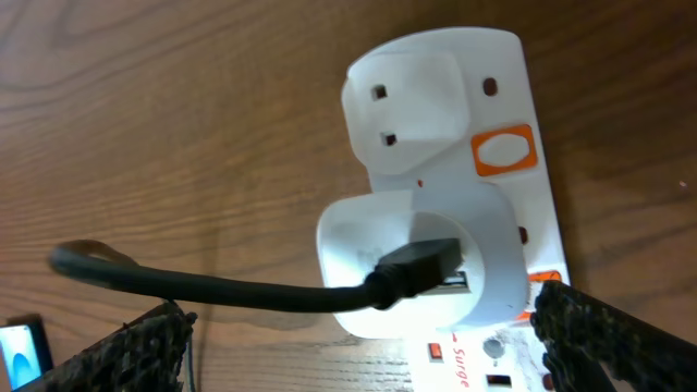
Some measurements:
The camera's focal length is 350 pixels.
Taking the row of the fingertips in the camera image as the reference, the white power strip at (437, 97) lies above it.
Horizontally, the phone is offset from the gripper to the left.
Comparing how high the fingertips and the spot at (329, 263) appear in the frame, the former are lower.
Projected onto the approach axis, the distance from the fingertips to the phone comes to 0.160 metres.
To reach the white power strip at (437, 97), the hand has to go right.
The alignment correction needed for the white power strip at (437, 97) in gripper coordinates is 0.034 metres right and 0.050 metres up.
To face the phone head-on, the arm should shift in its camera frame down.
